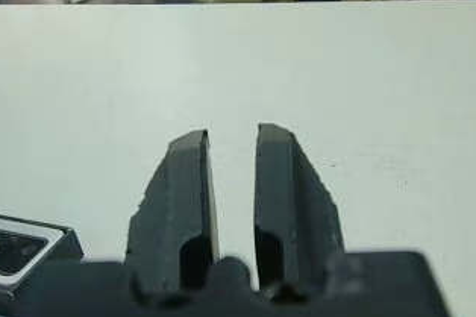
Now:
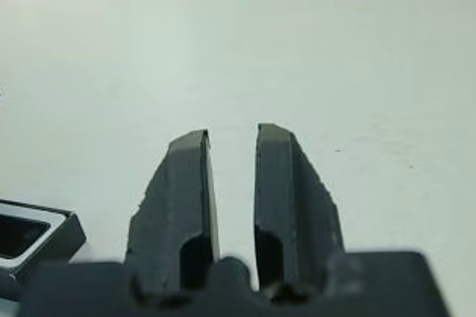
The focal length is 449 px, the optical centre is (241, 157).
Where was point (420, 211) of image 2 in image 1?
[416, 227]
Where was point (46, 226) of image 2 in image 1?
[43, 242]
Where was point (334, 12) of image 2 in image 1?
[329, 25]
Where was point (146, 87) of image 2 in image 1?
[143, 99]
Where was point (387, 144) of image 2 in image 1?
[382, 159]
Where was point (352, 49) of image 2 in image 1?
[347, 62]
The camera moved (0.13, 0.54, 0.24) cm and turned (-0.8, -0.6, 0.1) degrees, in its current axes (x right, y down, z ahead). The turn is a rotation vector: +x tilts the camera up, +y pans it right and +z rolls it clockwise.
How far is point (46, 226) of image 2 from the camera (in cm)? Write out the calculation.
Match in image 1: (43, 242)
Lens distortion: small
With the camera's turn undone = (43, 242) rotated by (0.8, 0.6, -0.1) degrees = (49, 235)
Parallax in y = 235 - 226 = 9 px, too small to triangulate
Depth ≈ 24.8 cm
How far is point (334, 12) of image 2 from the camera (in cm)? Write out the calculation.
Match in image 1: (329, 25)
Lens distortion: small
With the camera's turn undone = (329, 25) rotated by (0.8, 0.6, -0.1) degrees = (334, 18)
Parallax in y = 18 - 12 = 6 px, too small to triangulate
Depth ≈ 60.4 cm
